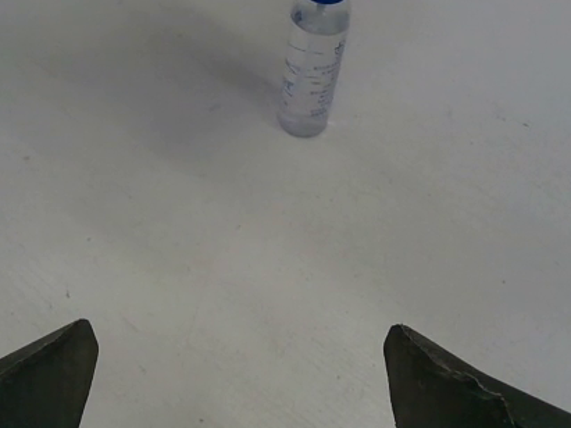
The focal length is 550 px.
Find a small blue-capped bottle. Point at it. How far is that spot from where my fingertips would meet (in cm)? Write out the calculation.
Where the fingertips would meet: at (238, 338), depth: about 14.9 cm
Small blue-capped bottle: at (321, 11), depth: about 27.0 cm
Forward = object depth - fingertip depth = 27.0 - 14.9 = 12.1 cm
Right of the fingertips: about 3.6 cm
Down from the fingertips: about -14.9 cm
Distance = sqrt(forward^2 + right^2 + down^2) = sqrt(12.1^2 + 3.6^2 + (-14.9)^2) = 19.5 cm
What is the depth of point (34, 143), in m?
0.325
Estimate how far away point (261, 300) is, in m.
0.292
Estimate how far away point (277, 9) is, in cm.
39.5
